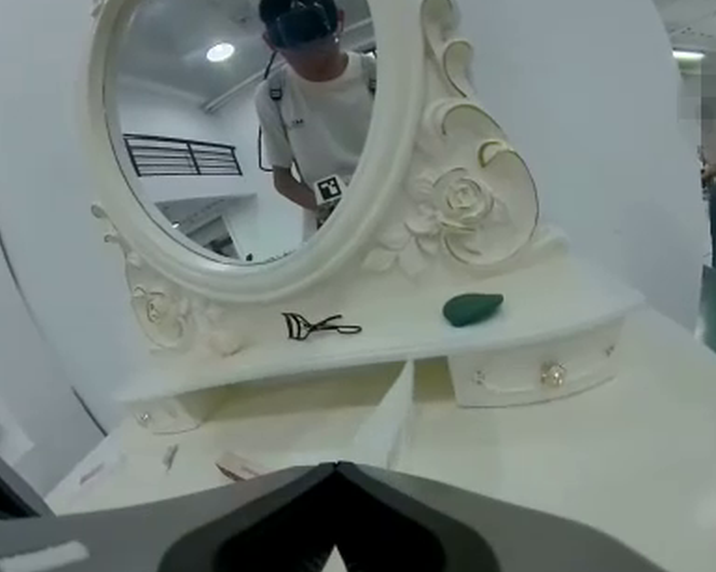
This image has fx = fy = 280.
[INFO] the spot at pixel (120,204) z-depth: 39 cm
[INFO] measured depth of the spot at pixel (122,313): 52 cm
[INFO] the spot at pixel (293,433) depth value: 30 cm
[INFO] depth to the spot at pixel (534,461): 18 cm
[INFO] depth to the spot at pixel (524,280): 29 cm
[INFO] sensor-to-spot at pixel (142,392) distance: 35 cm
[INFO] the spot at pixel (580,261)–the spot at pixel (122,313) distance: 84 cm
